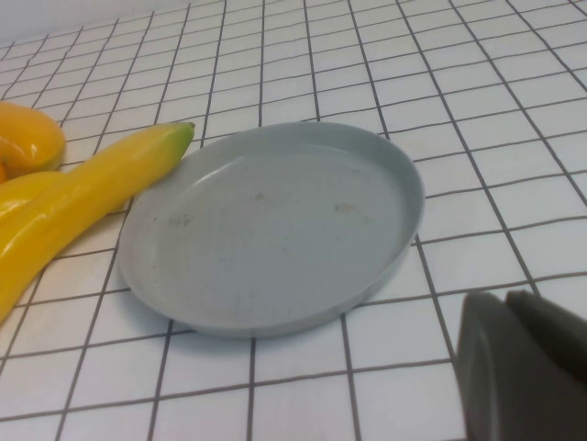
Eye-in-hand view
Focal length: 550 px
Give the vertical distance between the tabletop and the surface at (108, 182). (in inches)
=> ~1.3 inches
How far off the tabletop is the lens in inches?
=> ~8.7 inches
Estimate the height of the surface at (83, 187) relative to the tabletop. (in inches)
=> ~1.4 inches
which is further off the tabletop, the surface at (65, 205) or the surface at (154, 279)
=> the surface at (65, 205)
